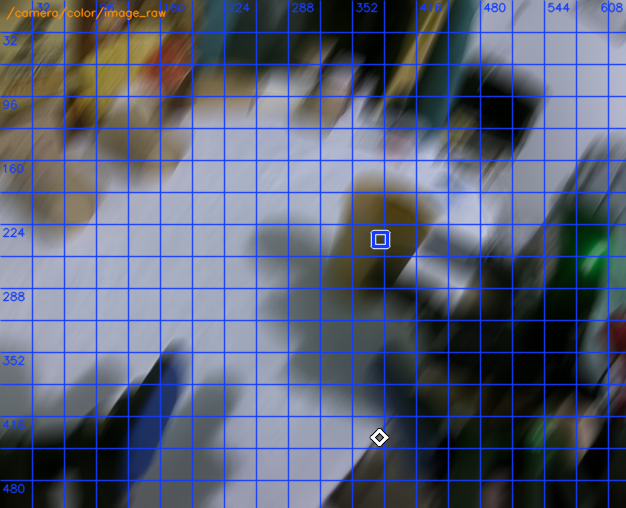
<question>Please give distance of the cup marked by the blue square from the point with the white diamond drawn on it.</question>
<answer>132 mm</answer>
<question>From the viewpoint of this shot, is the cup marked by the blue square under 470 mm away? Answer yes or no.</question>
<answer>Yes</answer>
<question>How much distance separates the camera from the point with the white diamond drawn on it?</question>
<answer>180 mm</answer>
